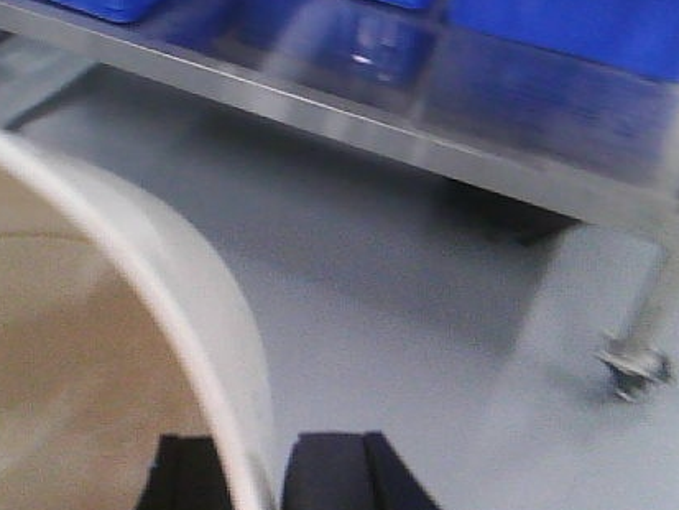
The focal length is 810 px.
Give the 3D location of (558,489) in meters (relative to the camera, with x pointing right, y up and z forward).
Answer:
(0.329, -0.355, 1.265)

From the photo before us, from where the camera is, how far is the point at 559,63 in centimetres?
141.0

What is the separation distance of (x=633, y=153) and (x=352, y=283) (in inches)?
22.57

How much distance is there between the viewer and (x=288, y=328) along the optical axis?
1453mm

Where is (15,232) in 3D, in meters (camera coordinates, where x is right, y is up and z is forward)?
(-0.073, 0.005, 0.180)

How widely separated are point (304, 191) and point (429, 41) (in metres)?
0.453

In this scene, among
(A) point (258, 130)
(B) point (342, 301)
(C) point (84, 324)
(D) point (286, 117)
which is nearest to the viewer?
(C) point (84, 324)

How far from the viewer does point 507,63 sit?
4.566ft

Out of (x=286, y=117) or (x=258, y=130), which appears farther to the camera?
(x=258, y=130)

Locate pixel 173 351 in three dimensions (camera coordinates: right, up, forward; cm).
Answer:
(-4.0, -2.4, 19.6)

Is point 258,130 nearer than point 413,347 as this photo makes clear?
No

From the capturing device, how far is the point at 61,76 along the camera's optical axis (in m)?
2.027

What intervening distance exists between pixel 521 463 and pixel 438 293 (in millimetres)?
376

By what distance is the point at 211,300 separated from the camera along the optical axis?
0.434ft

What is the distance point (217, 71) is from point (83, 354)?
1.203 m

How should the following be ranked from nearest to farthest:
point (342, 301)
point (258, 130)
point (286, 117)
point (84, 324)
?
1. point (84, 324)
2. point (286, 117)
3. point (342, 301)
4. point (258, 130)

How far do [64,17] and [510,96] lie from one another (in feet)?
2.552

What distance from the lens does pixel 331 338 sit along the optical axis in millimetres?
1446

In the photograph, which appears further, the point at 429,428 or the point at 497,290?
the point at 497,290

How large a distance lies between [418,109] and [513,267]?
20.05 inches

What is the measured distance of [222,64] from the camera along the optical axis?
136.9cm

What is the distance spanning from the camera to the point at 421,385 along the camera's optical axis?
1388 millimetres

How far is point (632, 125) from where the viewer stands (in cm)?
121.7
